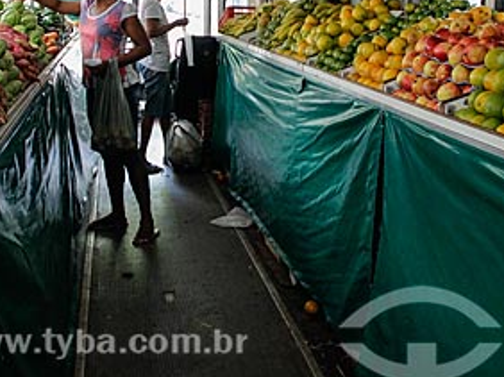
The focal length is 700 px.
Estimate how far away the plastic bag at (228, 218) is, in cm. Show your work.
Edge pixels: (210, 221), (253, 220)
True span: about 33.7 cm
Apparent span = sqrt((253 - 210)^2 + (221 - 220)^2) = 43 px
Depth = focal length * true span / apparent span = 700 * 33.7 / 43 = 548.6 cm
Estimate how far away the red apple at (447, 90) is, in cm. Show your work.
Edge pixels: (435, 96), (461, 86)
True span: about 11.6 cm
Apparent span = sqrt((461 - 435)^2 + (96 - 86)^2) = 28 px
Depth = focal length * true span / apparent span = 700 * 11.6 / 28 = 290.0 cm
